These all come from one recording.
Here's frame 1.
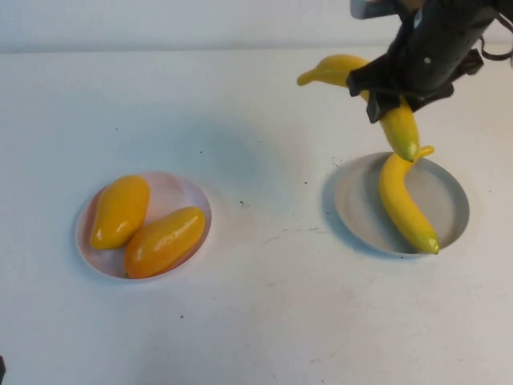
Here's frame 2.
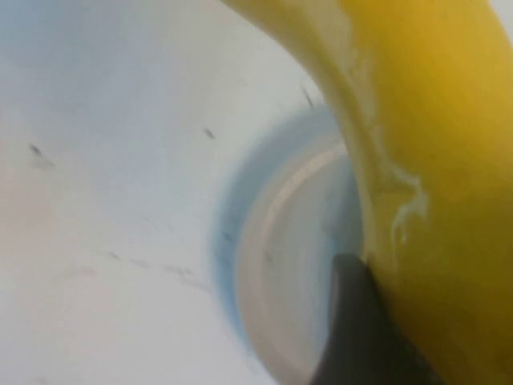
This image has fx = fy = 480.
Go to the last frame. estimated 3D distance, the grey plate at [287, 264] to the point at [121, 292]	10.2 cm
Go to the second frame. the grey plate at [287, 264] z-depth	28.8 cm
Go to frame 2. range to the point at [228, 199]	29.2 cm
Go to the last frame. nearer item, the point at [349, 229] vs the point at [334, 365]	the point at [334, 365]
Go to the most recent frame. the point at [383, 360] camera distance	7.6 cm
